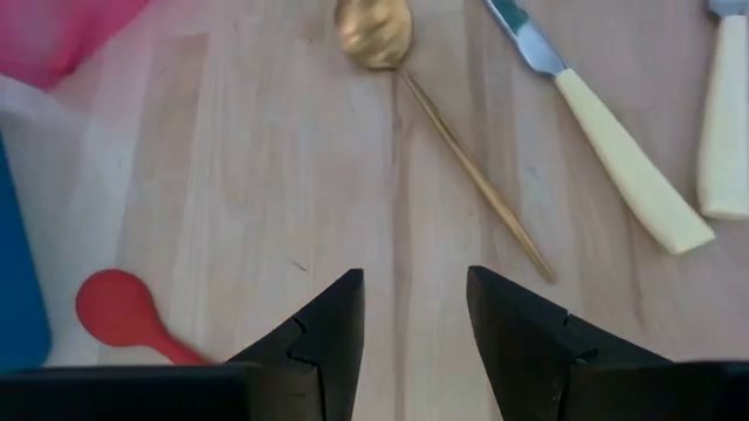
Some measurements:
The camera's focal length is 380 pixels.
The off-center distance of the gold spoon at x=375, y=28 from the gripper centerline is 1.2 centimetres left.
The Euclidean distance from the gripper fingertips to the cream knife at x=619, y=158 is 13.5 centimetres.
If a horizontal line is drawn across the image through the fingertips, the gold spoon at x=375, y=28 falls above it.
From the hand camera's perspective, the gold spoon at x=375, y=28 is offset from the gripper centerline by 8.3 centimetres up.
